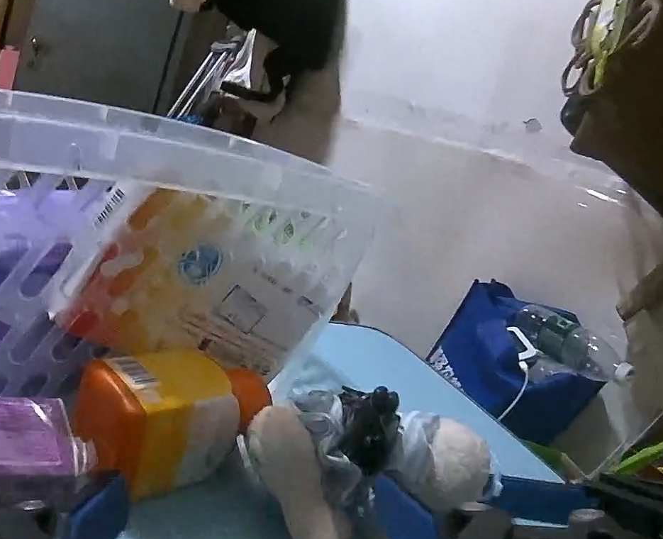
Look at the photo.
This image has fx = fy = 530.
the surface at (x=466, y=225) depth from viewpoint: 0.946 m.
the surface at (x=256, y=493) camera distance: 0.208 m.
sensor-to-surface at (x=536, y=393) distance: 0.626 m.
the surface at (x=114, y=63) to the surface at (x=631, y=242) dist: 2.339 m.
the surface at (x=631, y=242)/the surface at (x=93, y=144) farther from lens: The surface at (x=631, y=242).
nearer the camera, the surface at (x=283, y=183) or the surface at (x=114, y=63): The surface at (x=283, y=183).
